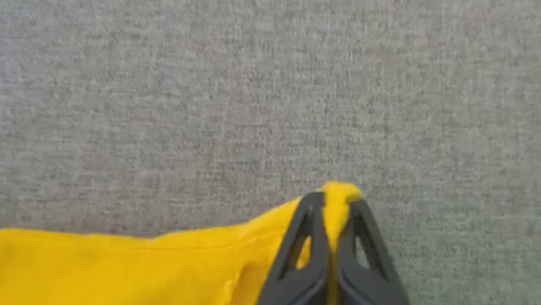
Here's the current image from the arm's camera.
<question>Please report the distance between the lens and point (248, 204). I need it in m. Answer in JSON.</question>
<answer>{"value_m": 0.131}</answer>
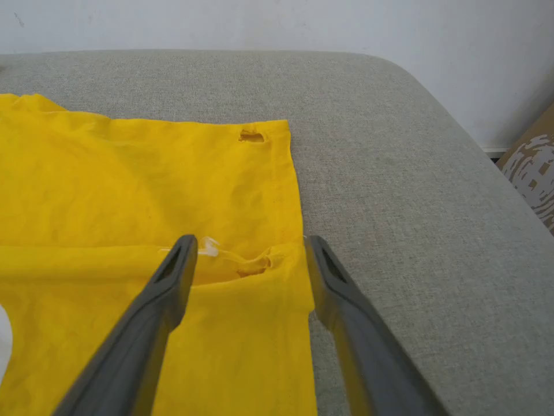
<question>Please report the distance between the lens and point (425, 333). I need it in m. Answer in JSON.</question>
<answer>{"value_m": 0.168}</answer>
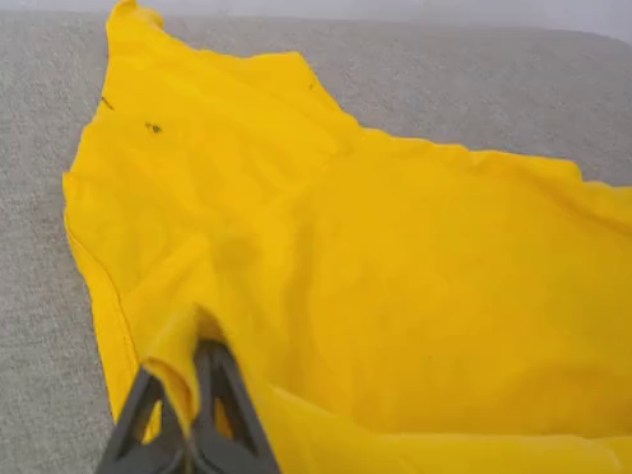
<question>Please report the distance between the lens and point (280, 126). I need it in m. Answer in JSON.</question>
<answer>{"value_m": 0.333}</answer>
